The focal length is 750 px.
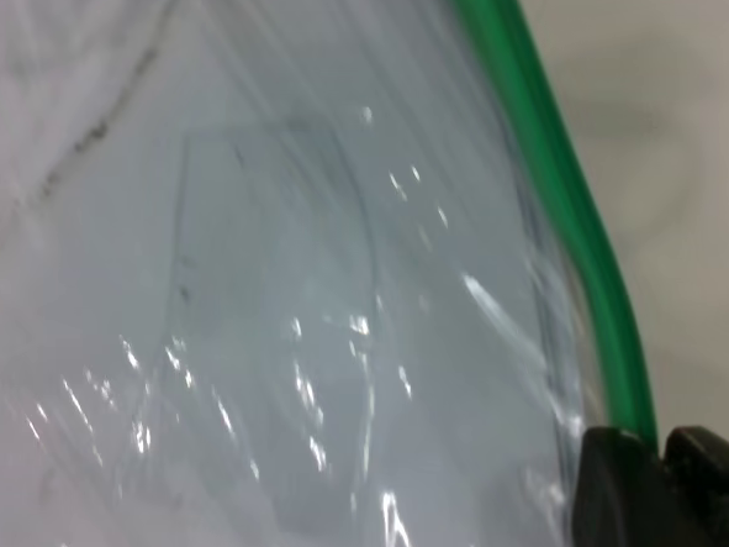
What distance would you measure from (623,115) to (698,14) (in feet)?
0.122

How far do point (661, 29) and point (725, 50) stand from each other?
0.70 inches

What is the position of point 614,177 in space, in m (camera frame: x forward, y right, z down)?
(0.203, 0.067, -0.026)

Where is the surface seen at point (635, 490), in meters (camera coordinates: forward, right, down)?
(0.103, 0.037, 0.030)

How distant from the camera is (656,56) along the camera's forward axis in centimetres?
20.9

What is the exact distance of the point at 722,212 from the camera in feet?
0.636

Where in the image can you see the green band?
(556, 188)

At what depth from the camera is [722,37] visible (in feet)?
0.683

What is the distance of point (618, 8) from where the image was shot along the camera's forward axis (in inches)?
8.50

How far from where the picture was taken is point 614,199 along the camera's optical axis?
201mm

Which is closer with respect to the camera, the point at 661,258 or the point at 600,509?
the point at 600,509

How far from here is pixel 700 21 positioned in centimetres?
21.1

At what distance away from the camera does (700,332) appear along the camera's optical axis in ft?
0.613

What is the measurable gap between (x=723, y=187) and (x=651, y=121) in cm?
2.5

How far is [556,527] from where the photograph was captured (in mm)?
186

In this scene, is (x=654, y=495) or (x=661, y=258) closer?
(x=654, y=495)

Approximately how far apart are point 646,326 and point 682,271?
0.017 metres
